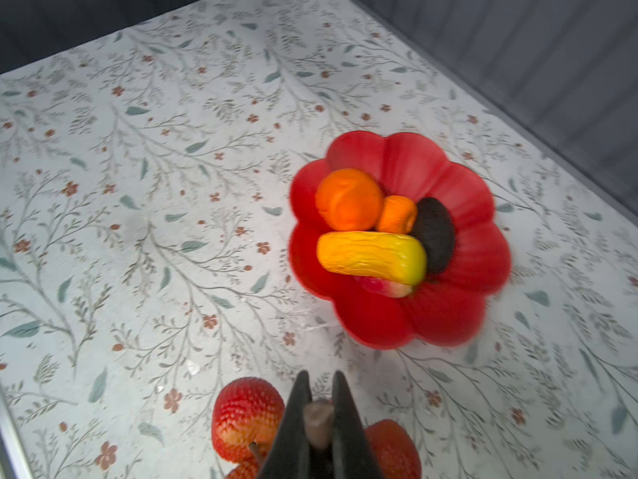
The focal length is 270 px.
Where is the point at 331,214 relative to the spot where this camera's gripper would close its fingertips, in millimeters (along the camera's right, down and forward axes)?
(13, -73, 196)

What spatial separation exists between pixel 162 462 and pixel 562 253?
1.673ft

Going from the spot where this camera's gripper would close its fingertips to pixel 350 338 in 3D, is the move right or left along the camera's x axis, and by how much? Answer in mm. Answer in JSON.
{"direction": "right", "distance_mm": 35}

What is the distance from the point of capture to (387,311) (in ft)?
0.968

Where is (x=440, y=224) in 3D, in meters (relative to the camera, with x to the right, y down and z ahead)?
(0.139, -0.017, 0.307)

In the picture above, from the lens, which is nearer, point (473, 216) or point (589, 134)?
point (473, 216)

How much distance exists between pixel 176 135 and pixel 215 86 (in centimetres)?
10.4

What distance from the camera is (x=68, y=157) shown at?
1.178 ft

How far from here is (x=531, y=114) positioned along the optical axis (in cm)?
44.6

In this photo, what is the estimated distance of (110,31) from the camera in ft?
1.582

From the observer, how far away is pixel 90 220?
0.330 metres

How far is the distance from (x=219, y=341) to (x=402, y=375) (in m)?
0.198

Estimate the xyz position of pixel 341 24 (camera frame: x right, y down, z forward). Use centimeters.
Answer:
(4.3, -38.1, 50.1)

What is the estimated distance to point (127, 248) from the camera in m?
0.321

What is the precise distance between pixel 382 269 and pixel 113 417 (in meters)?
0.285

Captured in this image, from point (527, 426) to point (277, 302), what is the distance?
0.948 ft

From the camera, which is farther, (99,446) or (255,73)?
(255,73)

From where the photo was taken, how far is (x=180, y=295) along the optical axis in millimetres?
306

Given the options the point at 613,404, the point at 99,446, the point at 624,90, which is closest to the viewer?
the point at 99,446

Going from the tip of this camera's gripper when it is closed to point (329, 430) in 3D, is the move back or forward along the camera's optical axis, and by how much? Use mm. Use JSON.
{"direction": "back", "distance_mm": 25}

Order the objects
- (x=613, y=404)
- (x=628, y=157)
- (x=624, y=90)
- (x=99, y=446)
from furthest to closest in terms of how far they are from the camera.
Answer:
1. (x=628, y=157)
2. (x=624, y=90)
3. (x=613, y=404)
4. (x=99, y=446)

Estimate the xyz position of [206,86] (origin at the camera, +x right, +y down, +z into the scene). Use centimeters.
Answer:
(-17.7, -22.5, 42.1)

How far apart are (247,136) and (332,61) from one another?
0.685ft

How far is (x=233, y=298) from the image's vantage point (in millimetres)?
308

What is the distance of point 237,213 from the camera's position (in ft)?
1.137

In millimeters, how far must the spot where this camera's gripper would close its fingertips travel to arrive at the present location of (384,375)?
224
